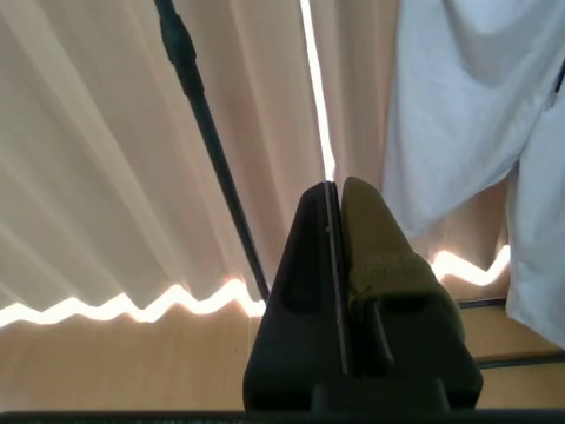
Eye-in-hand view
(1) Can you tell how far the point at (430, 199) is from the camera (centimetres)?
Solution: 72.8cm
(2) Can you tell how far the point at (75, 338) is from the camera (centimetres)?
Solution: 122.2cm
(3) Can you tell how far the point at (57, 384) is from the camera (centimetres)?
Solution: 112.9cm
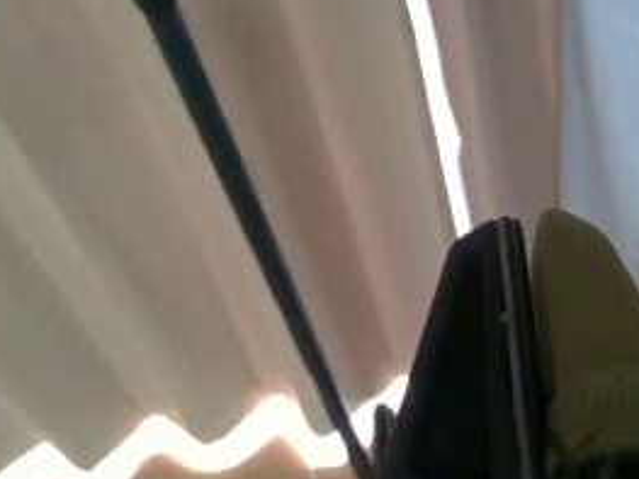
(4) Can you tell how far the point at (499, 27) is from the camera (centimetres)?
Solution: 73.0cm
(5) Can you tell how far the point at (603, 32) is from the camera (centimetres)?
Solution: 66.2cm
(6) Can you tell how far the point at (139, 378) is from the camera (centimetres)?
Solution: 112.6cm
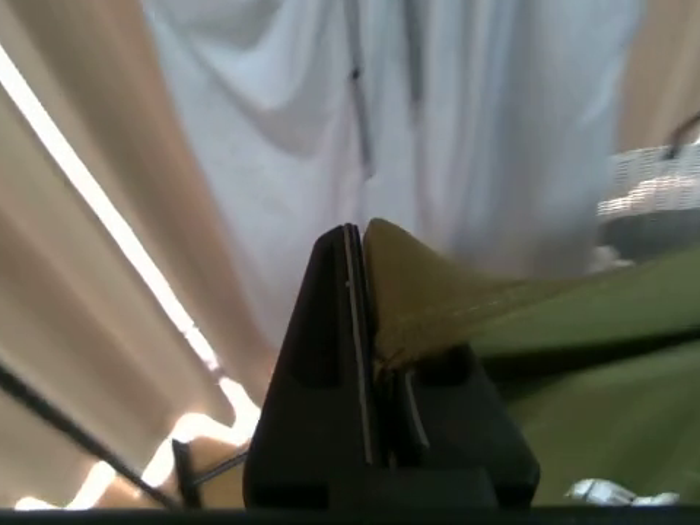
(7) Can you tell how far the point at (349, 191) is from the camera (centimetres)?
Solution: 55.7cm
(8) Can you tell how far the point at (467, 146) is from the camera (centimetres)?
Solution: 45.9cm
(9) Can you tell how far the point at (245, 76) is from the camera (centimetres)?
Solution: 49.3cm
